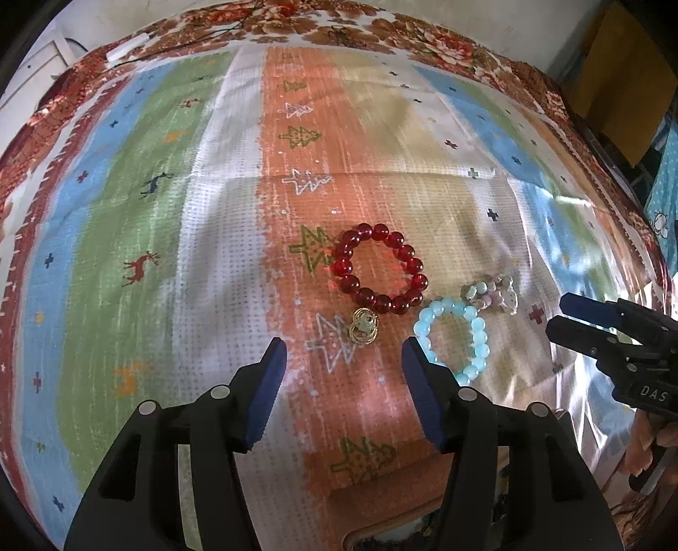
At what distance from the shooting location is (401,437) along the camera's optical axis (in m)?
0.145

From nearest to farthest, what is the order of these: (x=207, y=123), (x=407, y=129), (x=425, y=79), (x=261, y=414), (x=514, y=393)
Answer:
(x=261, y=414)
(x=514, y=393)
(x=207, y=123)
(x=407, y=129)
(x=425, y=79)

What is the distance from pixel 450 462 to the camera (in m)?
0.140

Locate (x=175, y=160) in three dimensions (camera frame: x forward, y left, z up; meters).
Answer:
(0.199, 0.167, 0.119)

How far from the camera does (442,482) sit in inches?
5.22

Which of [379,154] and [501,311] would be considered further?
[379,154]

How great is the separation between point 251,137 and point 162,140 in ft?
0.358

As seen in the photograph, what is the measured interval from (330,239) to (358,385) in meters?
0.108

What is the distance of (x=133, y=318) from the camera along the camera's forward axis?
0.447ft

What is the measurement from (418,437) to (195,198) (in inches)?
9.83

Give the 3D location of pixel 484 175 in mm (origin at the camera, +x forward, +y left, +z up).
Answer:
(271, -175, 130)

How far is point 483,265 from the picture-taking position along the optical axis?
0.217 metres

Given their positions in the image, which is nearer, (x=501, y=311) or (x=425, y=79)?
(x=501, y=311)

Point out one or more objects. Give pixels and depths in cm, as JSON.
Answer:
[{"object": "striped cloth", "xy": [148, 212], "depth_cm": 17.2}, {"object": "gold earring", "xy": [364, 331], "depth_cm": 17.1}]

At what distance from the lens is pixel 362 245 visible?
0.656 ft

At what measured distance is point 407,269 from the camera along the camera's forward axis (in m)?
0.199

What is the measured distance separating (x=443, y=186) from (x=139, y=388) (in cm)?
31.7

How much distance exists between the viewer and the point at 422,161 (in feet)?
0.844
